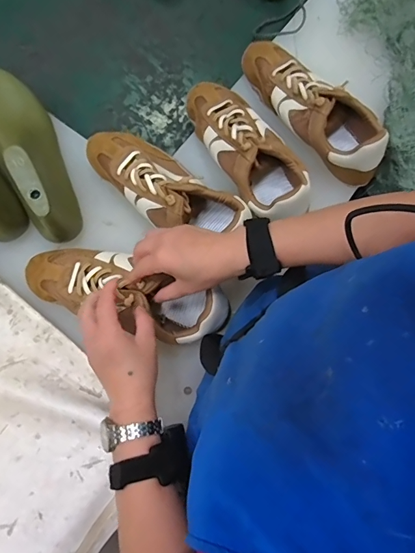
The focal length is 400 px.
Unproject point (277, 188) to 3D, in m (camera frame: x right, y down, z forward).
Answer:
(0.099, -0.124, 0.559)

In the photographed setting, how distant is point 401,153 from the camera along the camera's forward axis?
54.0cm

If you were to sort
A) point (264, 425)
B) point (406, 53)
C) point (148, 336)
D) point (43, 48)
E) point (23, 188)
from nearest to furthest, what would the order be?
point (264, 425)
point (148, 336)
point (23, 188)
point (406, 53)
point (43, 48)

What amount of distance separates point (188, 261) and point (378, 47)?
0.495m

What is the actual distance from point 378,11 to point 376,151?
284mm

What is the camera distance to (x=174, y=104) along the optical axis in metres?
0.643

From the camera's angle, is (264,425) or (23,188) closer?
(264,425)

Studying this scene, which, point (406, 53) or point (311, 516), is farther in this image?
point (406, 53)

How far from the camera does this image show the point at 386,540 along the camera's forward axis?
14.6cm

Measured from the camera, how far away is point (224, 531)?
183 mm

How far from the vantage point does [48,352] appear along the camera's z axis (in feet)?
1.643

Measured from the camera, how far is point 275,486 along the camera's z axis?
0.595 feet

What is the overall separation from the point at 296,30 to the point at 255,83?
13.0 cm

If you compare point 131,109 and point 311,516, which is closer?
point 311,516

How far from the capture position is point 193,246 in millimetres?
397

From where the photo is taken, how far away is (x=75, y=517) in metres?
0.464

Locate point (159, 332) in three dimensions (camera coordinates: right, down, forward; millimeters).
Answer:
(-56, 66, 462)

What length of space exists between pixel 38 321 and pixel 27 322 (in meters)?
0.016

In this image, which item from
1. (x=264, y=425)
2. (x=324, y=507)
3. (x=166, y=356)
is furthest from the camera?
(x=166, y=356)

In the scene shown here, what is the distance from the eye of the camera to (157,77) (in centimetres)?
65.4

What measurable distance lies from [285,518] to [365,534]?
3.3cm

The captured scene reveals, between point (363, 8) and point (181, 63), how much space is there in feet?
0.992

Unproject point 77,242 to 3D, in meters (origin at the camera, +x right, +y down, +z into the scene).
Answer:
(-0.174, -0.046, 0.531)
